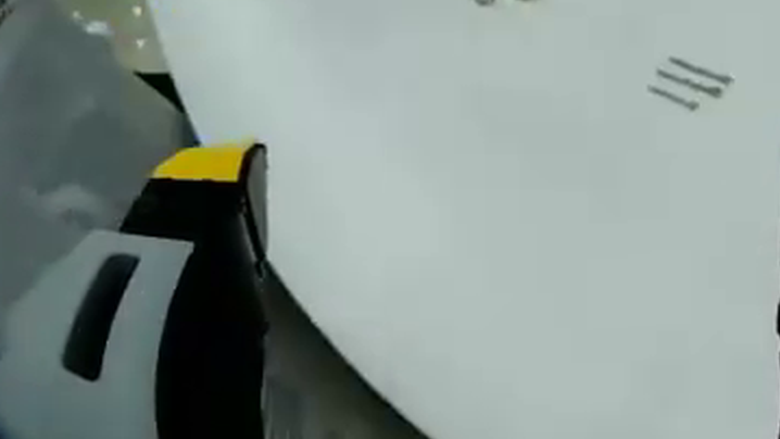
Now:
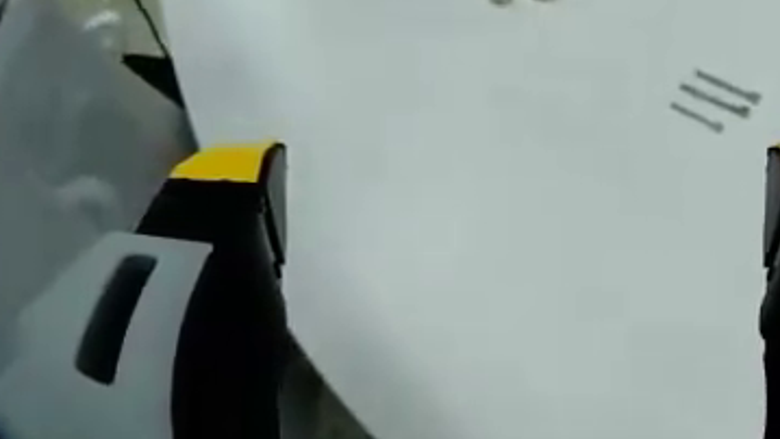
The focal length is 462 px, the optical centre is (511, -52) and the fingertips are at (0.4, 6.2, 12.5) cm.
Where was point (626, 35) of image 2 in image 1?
[604, 30]
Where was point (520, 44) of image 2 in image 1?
[502, 41]
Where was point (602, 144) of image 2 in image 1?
[587, 126]
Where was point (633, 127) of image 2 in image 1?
[613, 115]
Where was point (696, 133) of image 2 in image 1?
[673, 113]
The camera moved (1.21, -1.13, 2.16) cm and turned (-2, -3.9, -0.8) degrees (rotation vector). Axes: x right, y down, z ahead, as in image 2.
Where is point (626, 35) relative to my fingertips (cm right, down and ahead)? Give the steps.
Match in image 1: (604, 30)
Lens distortion: small
Corrected for the turn = (604, 30) rotated by (2, 3.9, 0.8) degrees = (636, 16)
Shift in y = 16 - 35 = -19 px
Pixels from centre = 16 - (-52) = 68 px
Depth = (focal length · move down - pixels from centre · move ahead) / shift = (462 · (-1.13) - 68 · 2.16) / (-19) = (-522.06 - 146.88) / (-19) = -668.94 / (-19) = 35.2 cm
Right of the camera ≈ 9.1 cm
Down from the camera ≈ 6.9 cm
From the fingertips = (right, down, depth) - fingertips = (9.1, 6.9, 35.2) - (0.4, 6.2, 12.5) = (8.7, 0.7, 22.7) cm
Between the fingers? no
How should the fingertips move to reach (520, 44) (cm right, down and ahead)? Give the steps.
Match in image 1: (502, 41)
Lens distortion: small
Corrected for the turn = (502, 41) rotated by (2, 3.9, 0.8) degrees = (532, 24)
Shift in y = 24 - 44 = -20 px
Pixels from centre = 24 - (-52) = 76 px
Depth = (focal length · move down - pixels from centre · move ahead) / shift = (462 · (-1.13) - 76 · 2.16) / (-20) = (-522.06 - 164.16) / (-20) = -686.22 / (-20) = 34.3 cm
Right of the camera = (x - centre x) · depth / focal length = (520 - 511) · 34.3 / 462 = 0.7 cm
Down from the camera = (y - centre y) · depth / focal length = (44 - (-52)) · 34.3 / 462 = 7.1 cm
From the fingertips = (right, down, depth) - fingertips = (0.7, 7.1, 34.3) - (0.4, 6.2, 12.5) = (0.3, 0.9, 21.8) cm
Between the fingers? no
